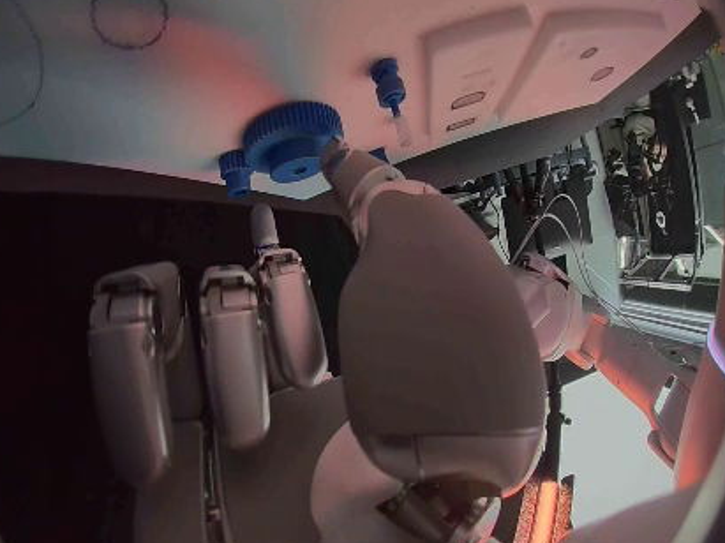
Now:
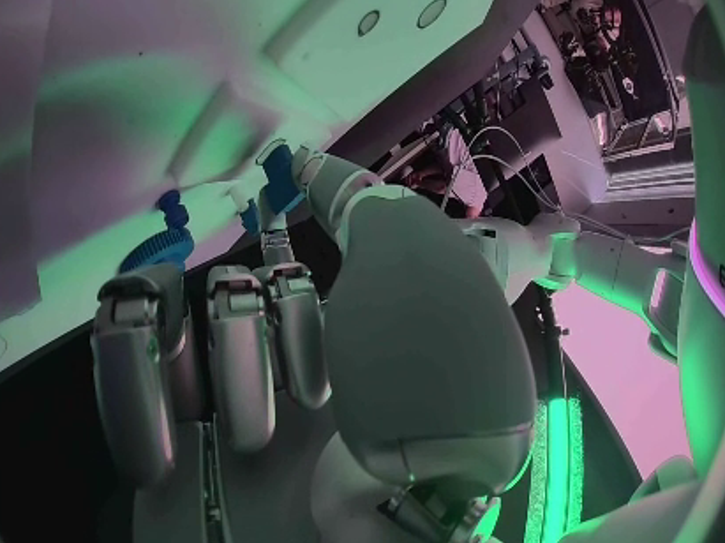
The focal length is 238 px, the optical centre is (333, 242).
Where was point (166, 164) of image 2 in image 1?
[439, 18]
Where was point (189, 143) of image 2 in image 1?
[471, 20]
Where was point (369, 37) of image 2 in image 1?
[578, 60]
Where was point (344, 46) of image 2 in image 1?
[570, 54]
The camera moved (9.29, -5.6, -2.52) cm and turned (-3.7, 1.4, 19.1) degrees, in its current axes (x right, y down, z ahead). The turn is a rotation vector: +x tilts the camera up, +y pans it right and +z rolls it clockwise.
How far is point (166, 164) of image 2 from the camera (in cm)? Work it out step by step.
Match in image 1: (439, 18)
Lens distortion: too large to triangulate
Depth ≈ 9.4 cm
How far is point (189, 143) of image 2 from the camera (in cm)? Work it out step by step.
Match in image 1: (471, 20)
Lens distortion: too large to triangulate
Depth ≈ 9.3 cm
